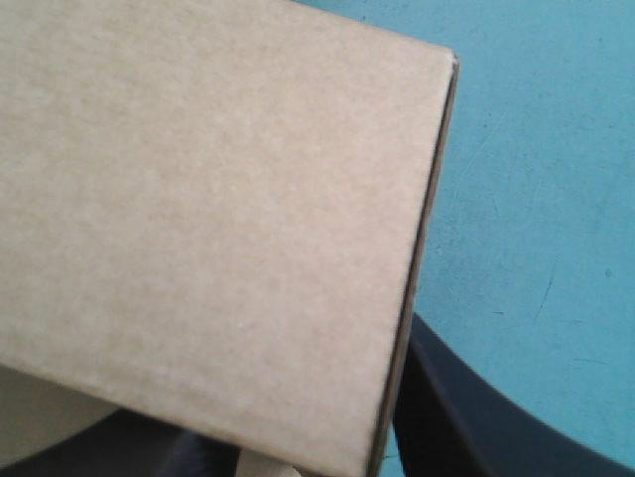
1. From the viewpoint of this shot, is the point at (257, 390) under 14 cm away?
Yes.
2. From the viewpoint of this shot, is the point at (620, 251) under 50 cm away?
Yes.
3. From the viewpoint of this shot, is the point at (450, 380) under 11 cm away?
Yes.
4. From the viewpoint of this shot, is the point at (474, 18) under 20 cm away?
No.
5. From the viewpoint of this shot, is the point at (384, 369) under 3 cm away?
No.
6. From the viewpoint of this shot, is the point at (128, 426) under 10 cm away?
Yes.
